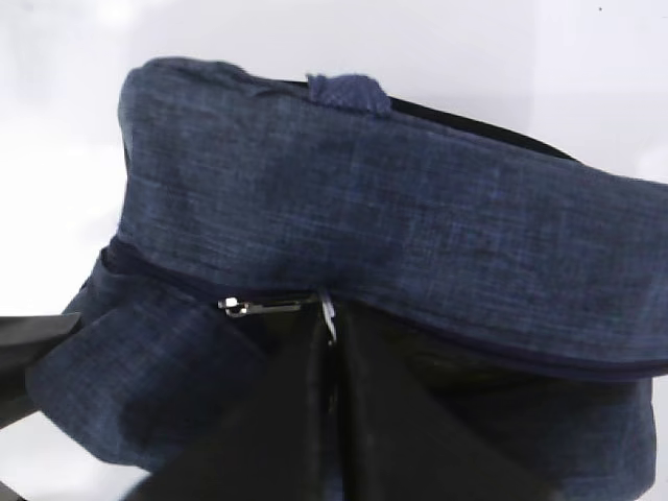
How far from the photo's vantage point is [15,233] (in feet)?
1.166

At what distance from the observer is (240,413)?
7.5cm

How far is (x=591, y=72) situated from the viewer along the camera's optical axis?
344 mm

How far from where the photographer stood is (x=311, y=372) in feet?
0.287

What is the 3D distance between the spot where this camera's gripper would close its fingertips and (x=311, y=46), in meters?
0.274

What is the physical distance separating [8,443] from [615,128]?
0.472 m

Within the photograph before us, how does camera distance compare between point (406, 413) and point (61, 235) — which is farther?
point (61, 235)

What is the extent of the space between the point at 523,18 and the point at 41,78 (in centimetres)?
33.0

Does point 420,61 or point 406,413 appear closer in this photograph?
point 406,413

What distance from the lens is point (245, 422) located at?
2.86 inches

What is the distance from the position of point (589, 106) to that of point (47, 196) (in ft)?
1.218

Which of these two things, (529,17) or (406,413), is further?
(529,17)

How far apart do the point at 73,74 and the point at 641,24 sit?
384 millimetres

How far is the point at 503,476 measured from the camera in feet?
0.194

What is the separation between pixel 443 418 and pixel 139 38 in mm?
353

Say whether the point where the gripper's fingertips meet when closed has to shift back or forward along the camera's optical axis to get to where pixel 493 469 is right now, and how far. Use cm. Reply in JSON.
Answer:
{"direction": "back", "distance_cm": 6.0}

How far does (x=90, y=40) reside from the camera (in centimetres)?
35.3

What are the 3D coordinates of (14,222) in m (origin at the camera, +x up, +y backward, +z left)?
(0.006, -0.355, 0.222)

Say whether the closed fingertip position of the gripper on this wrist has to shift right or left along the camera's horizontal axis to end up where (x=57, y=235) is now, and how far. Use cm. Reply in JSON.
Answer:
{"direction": "left", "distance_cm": 19.0}

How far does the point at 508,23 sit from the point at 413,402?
332 millimetres

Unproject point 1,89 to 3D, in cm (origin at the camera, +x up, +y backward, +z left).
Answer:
(9.7, -35.2, 22.9)

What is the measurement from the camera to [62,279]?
354mm

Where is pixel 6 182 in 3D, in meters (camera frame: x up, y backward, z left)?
(0.034, -0.355, 0.226)

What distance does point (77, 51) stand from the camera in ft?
1.158

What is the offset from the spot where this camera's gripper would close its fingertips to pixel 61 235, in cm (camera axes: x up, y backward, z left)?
(2.3, -23.4, 18.8)
